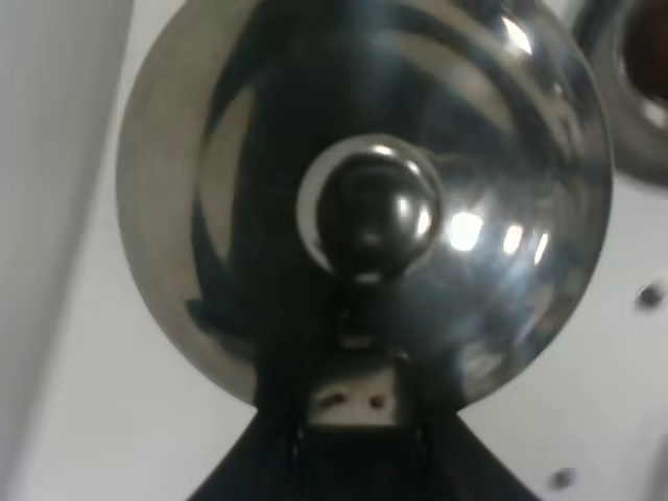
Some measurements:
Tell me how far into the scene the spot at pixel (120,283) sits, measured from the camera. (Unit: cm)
39.4 cm

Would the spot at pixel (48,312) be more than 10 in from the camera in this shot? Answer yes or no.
Yes

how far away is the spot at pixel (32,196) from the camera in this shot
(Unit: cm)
40.5 cm

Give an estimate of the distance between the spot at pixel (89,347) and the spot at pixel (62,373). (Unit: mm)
31 mm

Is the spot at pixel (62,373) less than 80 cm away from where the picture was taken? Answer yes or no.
Yes

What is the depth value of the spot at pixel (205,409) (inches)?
14.6 in

